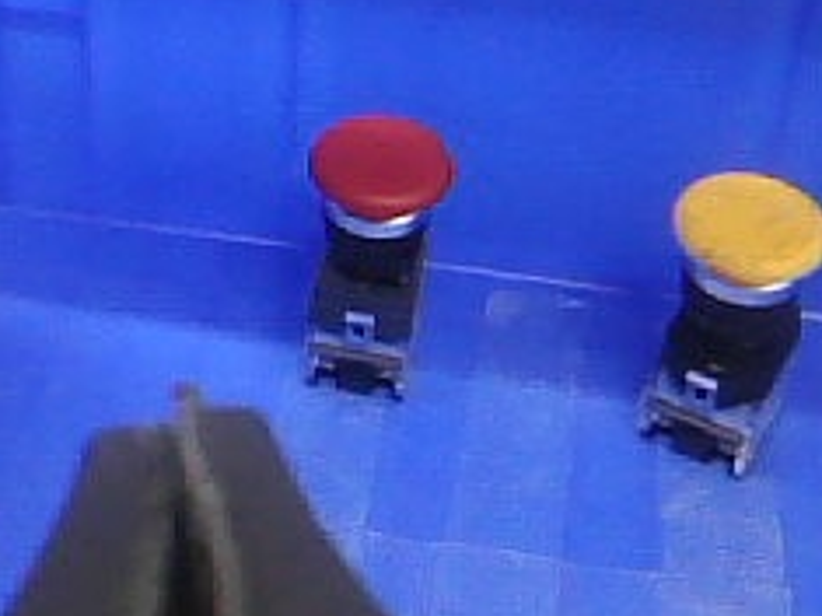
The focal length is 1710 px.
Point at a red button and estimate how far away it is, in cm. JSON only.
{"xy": [379, 162], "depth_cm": 44.8}
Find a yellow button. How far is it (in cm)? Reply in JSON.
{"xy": [753, 225], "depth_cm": 42.4}
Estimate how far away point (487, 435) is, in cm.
47.0
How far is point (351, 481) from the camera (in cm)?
45.9
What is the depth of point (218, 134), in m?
0.512
